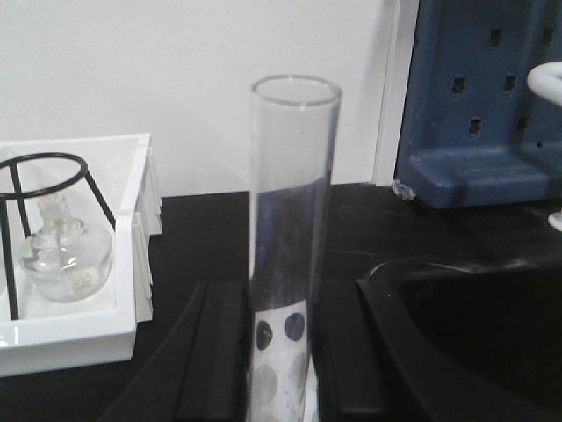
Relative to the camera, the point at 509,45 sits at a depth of 523 millimetres.
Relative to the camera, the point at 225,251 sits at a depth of 469 millimetres.
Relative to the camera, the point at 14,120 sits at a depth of 502 millimetres.
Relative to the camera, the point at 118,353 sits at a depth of 336 millimetres.
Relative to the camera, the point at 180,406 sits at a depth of 69 millimetres.
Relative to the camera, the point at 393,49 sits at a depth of 525 millimetres.
